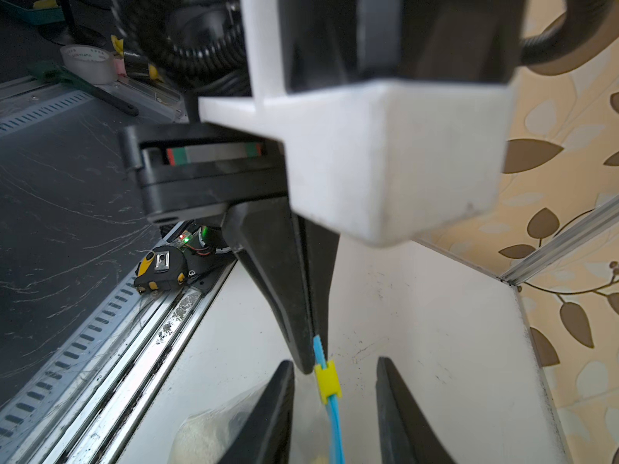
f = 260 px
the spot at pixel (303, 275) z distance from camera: 4in
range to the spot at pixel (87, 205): 19in
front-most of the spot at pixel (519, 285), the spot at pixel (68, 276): the spot at pixel (68, 276)
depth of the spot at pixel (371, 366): 18in
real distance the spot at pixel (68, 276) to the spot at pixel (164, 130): 18in
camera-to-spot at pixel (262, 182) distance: 4in
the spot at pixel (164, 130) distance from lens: 4in
